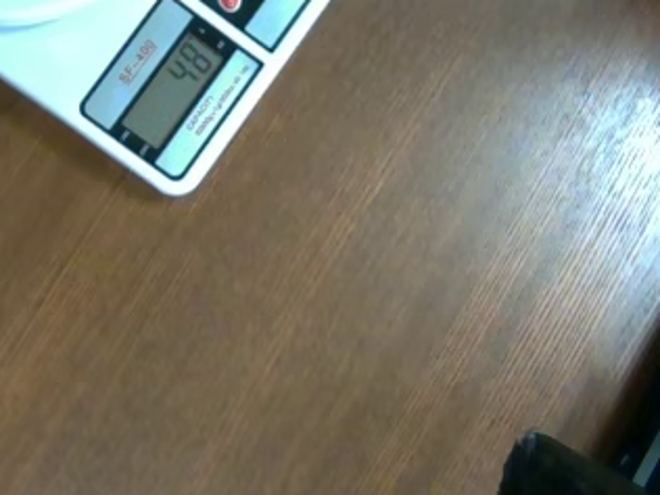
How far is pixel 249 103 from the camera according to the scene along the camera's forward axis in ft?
1.000

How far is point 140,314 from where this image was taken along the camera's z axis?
30.3cm

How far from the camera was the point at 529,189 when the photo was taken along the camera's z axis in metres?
0.344

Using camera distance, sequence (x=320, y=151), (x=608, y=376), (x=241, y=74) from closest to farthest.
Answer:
(x=241, y=74), (x=320, y=151), (x=608, y=376)

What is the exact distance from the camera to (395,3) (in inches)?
13.27

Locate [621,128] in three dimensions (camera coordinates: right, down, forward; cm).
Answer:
(13.7, -5.8, 35.5)

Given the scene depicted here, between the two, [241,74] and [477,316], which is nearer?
[241,74]

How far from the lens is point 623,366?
0.347m

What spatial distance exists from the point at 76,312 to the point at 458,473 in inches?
7.45

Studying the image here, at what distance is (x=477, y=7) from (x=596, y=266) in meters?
0.136

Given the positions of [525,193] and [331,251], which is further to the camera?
[525,193]

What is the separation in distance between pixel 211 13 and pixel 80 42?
61 mm

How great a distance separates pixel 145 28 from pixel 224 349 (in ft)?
0.491

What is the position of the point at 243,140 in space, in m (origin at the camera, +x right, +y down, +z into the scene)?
(-0.041, -0.050, 0.317)

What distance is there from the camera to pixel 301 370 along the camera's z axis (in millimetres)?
316

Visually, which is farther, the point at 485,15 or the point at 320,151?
the point at 485,15

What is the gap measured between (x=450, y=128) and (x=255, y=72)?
9.8 cm

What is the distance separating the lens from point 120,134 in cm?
28.7

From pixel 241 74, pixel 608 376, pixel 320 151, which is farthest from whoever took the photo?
pixel 608 376

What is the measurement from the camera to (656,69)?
0.361 m

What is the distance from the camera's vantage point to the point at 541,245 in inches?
13.51

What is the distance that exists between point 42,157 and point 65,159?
0.036 feet

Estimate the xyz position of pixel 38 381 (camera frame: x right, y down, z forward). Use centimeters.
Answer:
(-13.2, 6.1, 29.1)
